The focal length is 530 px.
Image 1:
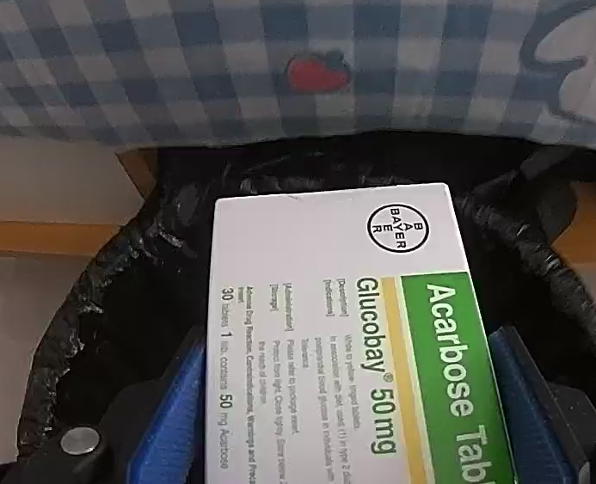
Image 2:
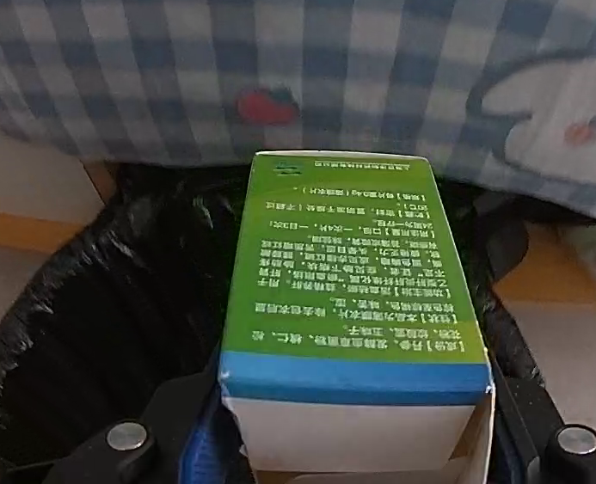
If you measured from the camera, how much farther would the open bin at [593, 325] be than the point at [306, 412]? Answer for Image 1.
10.8 cm
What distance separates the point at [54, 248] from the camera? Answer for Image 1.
38.9 cm
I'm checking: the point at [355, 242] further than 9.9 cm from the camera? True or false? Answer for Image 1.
true
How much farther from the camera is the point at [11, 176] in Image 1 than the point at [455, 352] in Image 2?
24.7 cm
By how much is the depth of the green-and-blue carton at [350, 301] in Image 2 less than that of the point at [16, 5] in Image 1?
6.3 cm
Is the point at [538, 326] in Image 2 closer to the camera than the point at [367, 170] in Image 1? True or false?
false
